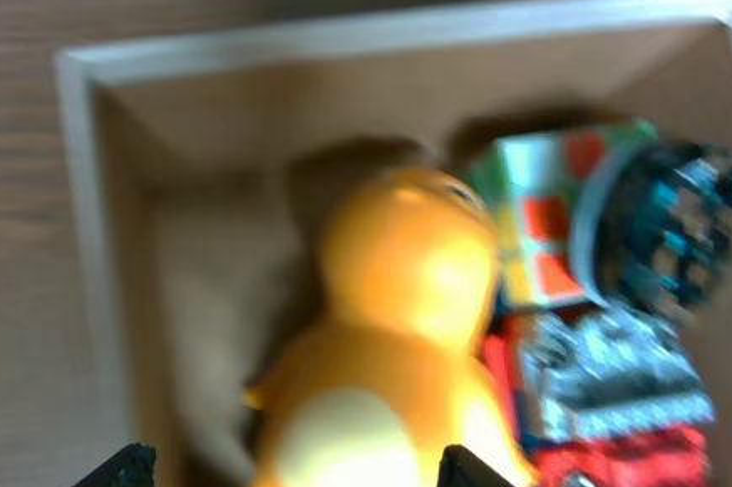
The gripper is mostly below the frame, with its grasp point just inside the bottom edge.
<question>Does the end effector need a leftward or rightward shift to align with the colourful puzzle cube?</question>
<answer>right</answer>
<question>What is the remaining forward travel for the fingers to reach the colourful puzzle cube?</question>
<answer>4.3in</answer>
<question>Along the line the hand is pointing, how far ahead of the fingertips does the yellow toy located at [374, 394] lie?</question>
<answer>2.3in</answer>
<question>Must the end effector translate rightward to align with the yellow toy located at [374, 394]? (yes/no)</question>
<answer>yes</answer>
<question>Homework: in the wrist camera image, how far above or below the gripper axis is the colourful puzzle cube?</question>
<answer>up: 0.9in</answer>
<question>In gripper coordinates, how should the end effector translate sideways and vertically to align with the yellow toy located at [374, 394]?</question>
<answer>right: 1.0in, then down: 1.1in</answer>
